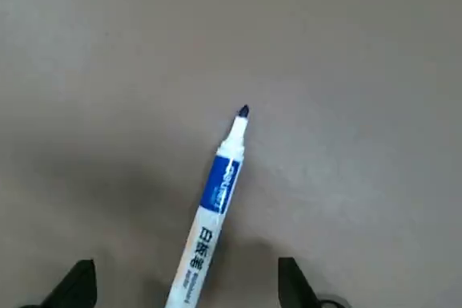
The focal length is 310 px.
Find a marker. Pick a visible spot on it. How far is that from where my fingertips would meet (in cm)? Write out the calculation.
Where the fingertips would meet: pixel (189, 261), depth ≈ 15.6 cm
Marker: pixel (206, 227), depth ≈ 15.7 cm
Ahead = object depth - fingertip depth = 15.7 - 15.6 = 0.1 cm
Right of the fingertips ≈ 0.9 cm
Down from the fingertips ≈ -1.7 cm
Distance = √(ahead² + right² + down²) = √(0.1² + 0.9² + (-1.7)²) = 1.9 cm
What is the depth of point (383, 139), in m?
0.166
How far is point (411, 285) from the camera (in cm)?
16.0
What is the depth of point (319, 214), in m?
0.166
